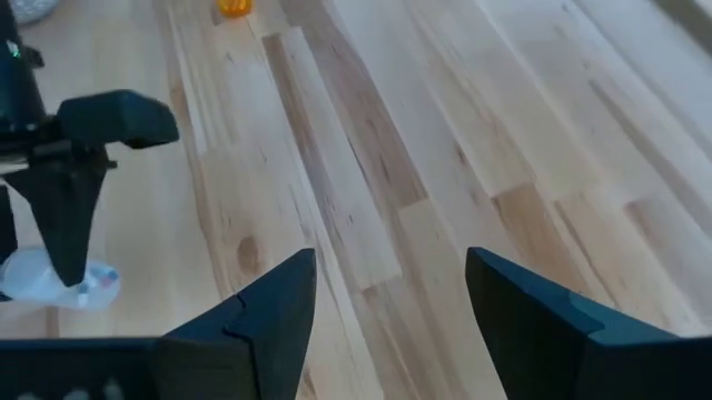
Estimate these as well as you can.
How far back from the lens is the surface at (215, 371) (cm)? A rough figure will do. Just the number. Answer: 5
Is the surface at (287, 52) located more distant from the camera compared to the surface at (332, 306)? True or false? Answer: True
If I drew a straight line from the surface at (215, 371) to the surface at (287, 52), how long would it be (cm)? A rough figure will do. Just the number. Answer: 36
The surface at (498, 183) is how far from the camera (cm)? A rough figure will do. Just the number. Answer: 29
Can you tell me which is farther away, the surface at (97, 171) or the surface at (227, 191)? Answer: surface at (227, 191)
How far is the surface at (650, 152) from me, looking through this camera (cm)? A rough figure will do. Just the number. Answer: 30
